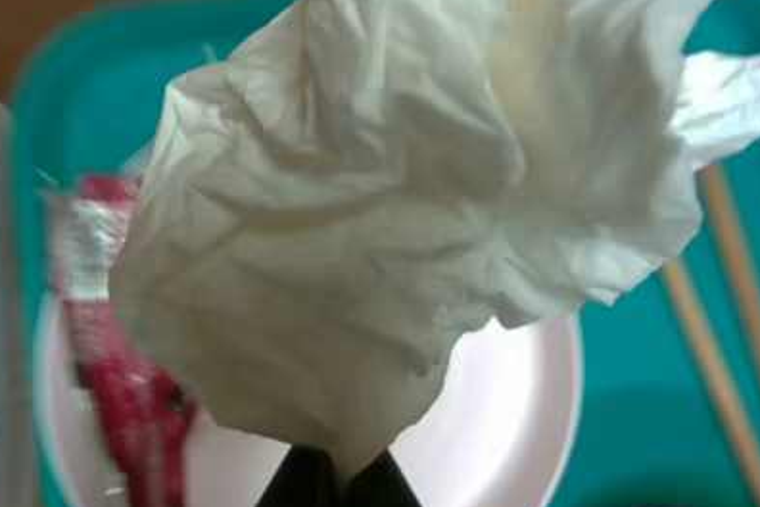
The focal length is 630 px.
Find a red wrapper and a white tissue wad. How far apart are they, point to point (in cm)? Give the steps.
Red wrapper: at (144, 408), depth ≈ 20.6 cm
White tissue wad: at (419, 179), depth ≈ 10.6 cm
Difference in the image plane ≈ 10.3 cm
Depth difference = 20.6 − 10.6 = 10.0 cm
Straight-line distance = √(difference in the image plane² + depth difference²) = √(10.3² + 10.0²) = 14.4 cm
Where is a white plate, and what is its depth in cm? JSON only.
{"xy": [482, 454], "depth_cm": 22.7}
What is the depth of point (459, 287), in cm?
10.7
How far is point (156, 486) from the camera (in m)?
0.21
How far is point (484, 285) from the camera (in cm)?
10.8
